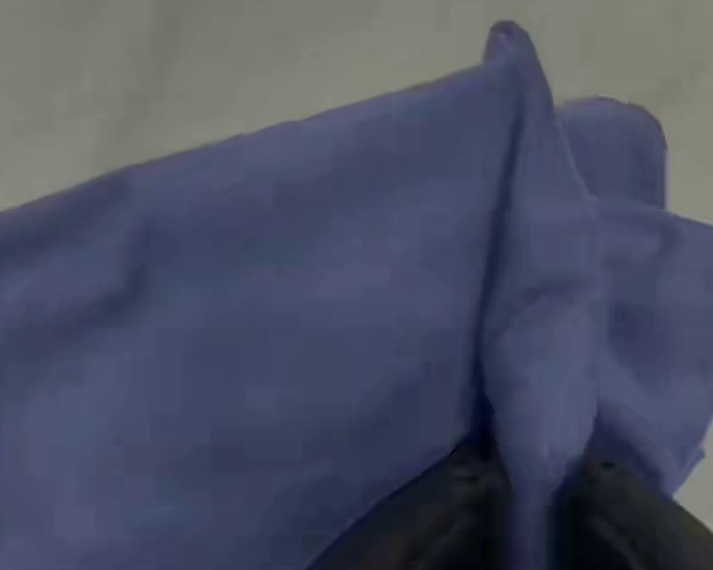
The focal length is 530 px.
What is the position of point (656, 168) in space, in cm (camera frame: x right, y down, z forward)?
(11.6, -4.5, 17.9)

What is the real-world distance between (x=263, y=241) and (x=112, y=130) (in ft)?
0.24

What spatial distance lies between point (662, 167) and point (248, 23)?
0.17 meters

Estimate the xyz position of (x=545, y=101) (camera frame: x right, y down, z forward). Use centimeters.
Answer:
(6.5, -6.6, 17.1)

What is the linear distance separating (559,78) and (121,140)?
158 millimetres

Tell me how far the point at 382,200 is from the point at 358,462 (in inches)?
2.71

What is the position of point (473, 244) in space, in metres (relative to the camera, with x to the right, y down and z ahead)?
(0.029, -0.010, 0.129)

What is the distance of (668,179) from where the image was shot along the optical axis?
0.18 m

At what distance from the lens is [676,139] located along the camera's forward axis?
184 millimetres

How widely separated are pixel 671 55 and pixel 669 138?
43 millimetres

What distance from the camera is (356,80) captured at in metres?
0.17

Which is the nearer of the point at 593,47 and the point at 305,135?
the point at 305,135

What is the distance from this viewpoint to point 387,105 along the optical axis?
167 millimetres

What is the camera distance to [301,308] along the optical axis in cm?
12.8

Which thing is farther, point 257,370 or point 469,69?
point 469,69

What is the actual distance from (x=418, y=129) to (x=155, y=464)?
115 millimetres

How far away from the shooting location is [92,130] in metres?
0.16

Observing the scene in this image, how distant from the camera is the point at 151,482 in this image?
0.14 metres

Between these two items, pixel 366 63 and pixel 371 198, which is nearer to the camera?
pixel 371 198

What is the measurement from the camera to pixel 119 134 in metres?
0.16

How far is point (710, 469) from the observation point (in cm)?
17.7
